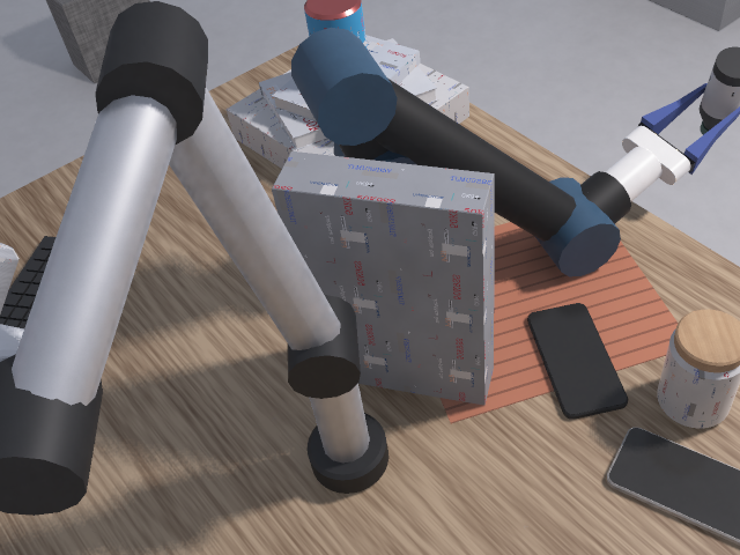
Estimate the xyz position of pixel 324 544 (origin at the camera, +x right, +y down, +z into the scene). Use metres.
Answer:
(-0.044, 0.255, 0.818)

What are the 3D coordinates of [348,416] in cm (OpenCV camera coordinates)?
(-1.9, 12.8, 78.0)

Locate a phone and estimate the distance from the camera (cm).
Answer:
(576, 361), 91.5 cm

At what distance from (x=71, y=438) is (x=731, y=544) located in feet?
1.99

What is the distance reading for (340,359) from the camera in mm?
695

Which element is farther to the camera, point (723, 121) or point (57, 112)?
point (57, 112)

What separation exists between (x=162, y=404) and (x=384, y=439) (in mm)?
264

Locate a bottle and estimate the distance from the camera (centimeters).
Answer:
(726, 86), 101.0 centimeters

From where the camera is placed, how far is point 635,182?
3.274 ft

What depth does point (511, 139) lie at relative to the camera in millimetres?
1189

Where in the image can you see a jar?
[703,368]

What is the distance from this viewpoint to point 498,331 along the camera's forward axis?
96.5 cm

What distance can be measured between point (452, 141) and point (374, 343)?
0.22m

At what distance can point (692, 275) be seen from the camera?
3.243 ft

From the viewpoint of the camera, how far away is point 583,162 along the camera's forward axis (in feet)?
7.29

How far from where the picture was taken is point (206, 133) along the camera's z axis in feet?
1.77

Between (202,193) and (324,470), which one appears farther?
(324,470)

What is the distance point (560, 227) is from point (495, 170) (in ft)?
0.37

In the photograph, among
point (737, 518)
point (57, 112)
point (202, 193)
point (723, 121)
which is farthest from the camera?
point (57, 112)

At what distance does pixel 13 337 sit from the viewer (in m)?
0.57
